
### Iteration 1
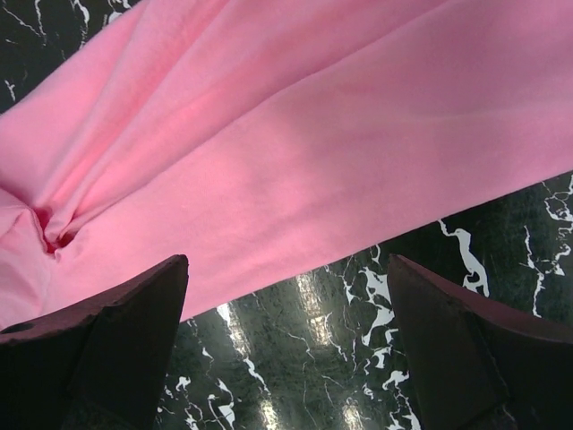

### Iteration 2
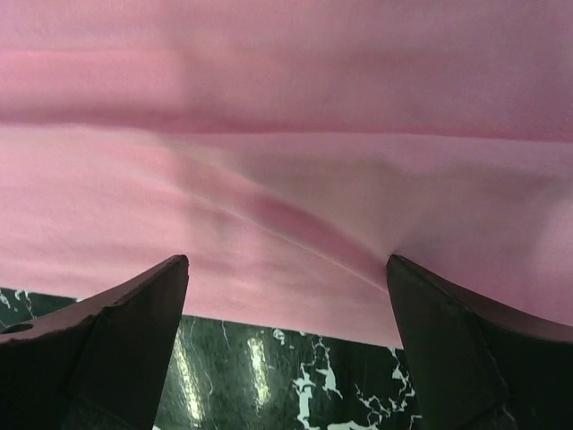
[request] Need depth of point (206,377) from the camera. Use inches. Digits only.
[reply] 8.4
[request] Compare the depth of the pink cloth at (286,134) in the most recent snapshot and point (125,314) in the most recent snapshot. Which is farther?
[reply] pink cloth at (286,134) in the most recent snapshot
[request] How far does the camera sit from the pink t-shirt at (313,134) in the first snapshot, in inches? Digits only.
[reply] 8.0
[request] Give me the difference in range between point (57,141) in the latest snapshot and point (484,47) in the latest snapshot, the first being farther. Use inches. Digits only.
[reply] 2.2
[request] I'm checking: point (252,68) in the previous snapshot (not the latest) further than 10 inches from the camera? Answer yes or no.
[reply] No
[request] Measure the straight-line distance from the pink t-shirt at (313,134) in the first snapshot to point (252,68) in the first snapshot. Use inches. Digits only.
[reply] 2.0
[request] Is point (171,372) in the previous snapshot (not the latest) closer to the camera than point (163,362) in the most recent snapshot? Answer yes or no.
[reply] No
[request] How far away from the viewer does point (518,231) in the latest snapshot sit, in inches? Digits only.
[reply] 5.4
